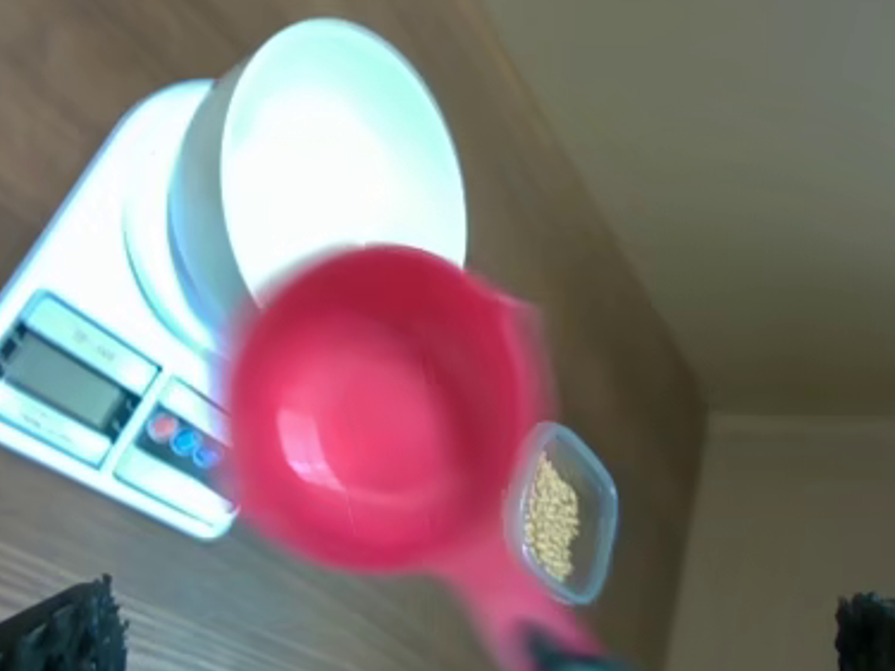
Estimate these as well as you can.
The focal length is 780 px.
> Suppose the white scale at pixel (x=82, y=378) moved straight down the image without any sideways drift. Would it end up in the left half of the frame?
Yes
> Sliding the white scale at pixel (x=82, y=378) straight sideways out of the frame, which way is the shorter trip, right or left?
Left
